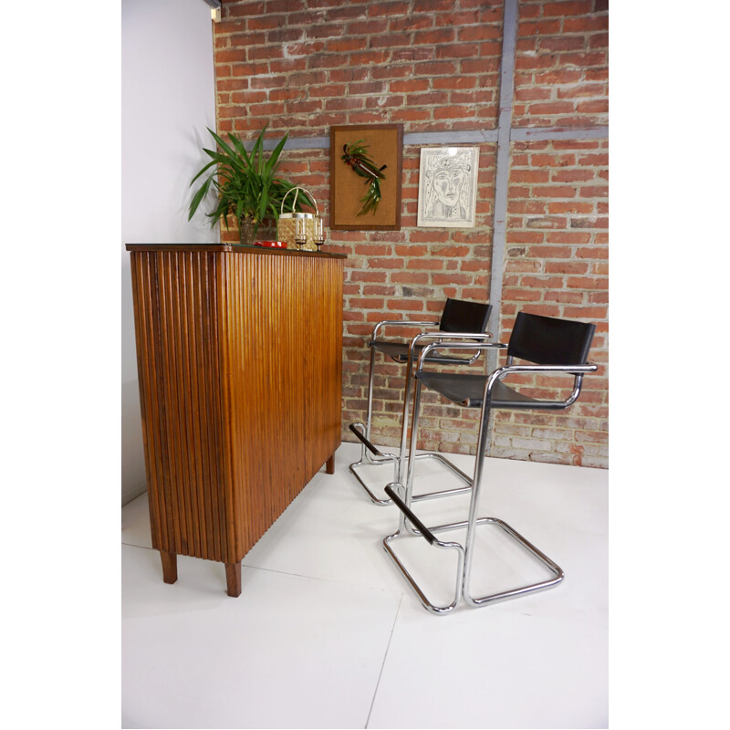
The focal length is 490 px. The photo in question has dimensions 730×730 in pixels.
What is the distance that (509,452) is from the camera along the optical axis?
10.4ft

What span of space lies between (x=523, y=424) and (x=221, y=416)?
2.13m

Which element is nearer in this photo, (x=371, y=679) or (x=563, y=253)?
(x=371, y=679)

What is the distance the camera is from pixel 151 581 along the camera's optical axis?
1.88 metres

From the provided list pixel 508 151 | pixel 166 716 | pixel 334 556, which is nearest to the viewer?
pixel 166 716

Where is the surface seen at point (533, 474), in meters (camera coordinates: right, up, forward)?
(1.01, -0.66, 2.96)

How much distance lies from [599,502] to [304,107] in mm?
2918

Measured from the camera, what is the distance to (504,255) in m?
2.98

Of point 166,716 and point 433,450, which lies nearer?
point 166,716

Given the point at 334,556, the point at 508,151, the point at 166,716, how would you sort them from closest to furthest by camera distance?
the point at 166,716 < the point at 334,556 < the point at 508,151

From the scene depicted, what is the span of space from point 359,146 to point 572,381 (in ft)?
6.43

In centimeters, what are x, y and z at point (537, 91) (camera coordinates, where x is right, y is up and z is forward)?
(98, 155, 278)

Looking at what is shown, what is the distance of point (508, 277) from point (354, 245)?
3.26 ft

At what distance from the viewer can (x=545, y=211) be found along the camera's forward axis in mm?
2891

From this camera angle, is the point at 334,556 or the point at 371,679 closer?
the point at 371,679

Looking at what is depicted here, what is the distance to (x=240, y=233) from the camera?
2.98 m

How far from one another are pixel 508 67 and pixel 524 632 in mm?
2824

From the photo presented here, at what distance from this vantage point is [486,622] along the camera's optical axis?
171 centimetres

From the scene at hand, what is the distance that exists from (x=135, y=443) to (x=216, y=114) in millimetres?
2187

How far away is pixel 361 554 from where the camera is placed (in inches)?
82.2

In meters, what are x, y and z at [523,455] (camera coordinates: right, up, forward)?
(1.02, -0.59, 3.16)

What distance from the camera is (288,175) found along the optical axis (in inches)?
126

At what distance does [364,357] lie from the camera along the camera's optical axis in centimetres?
329
